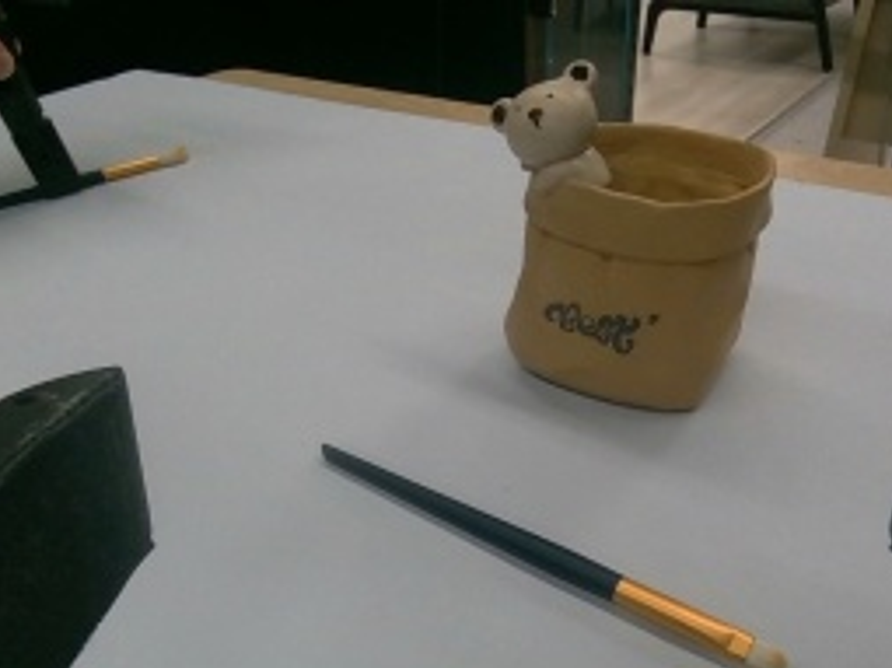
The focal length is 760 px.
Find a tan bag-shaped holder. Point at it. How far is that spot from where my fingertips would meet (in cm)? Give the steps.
Where the fingertips would meet: pixel (537, 463), depth ≈ 11.2 cm
Tan bag-shaped holder: pixel (641, 243), depth ≈ 22.6 cm
Ahead = object depth - fingertip depth = 22.6 - 11.2 = 11.4 cm
Right of the fingertips ≈ 4.0 cm
Down from the fingertips ≈ -5.9 cm
Straight-line distance = sqrt(ahead^2 + right^2 + down^2) = sqrt(11.4^2 + 4.0^2 + (-5.9)^2) = 13.4 cm
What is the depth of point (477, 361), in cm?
29.5
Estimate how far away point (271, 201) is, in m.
0.437
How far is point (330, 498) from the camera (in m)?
0.239
